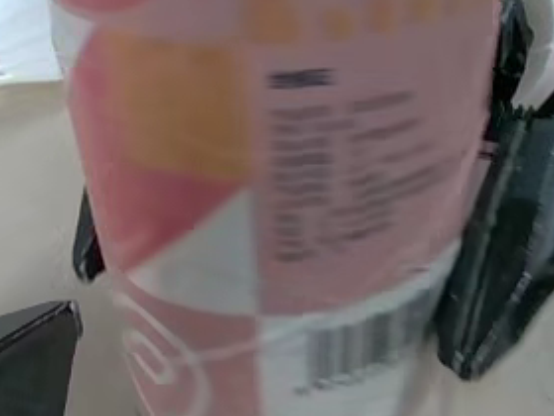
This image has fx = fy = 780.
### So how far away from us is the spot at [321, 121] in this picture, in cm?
9.2 cm

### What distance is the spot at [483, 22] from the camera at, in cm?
9.8 cm

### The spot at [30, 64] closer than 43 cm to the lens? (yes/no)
yes

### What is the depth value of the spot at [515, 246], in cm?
11.9 cm

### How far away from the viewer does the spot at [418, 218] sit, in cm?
10.6 cm

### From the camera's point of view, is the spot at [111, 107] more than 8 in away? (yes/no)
no

